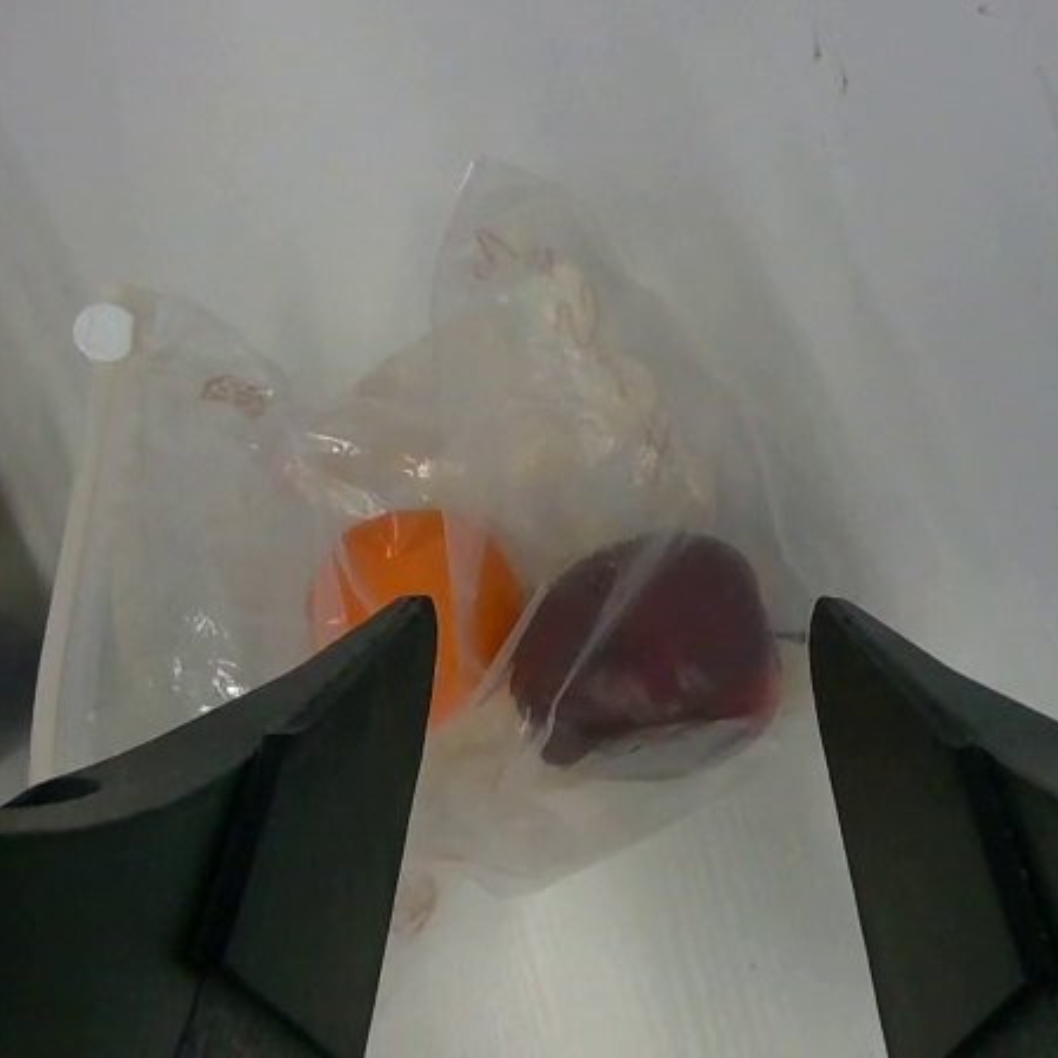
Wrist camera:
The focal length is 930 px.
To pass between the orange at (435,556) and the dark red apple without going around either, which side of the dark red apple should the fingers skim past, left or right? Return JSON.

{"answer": "left"}

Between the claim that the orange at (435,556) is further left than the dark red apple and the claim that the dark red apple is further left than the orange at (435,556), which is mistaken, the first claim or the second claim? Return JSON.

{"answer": "the second claim"}

